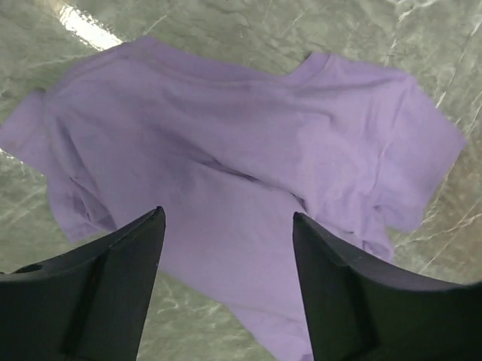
Query: Robot, how far are your fingertips from the lavender cloth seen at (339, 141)? Round it.
Result: about 26 cm
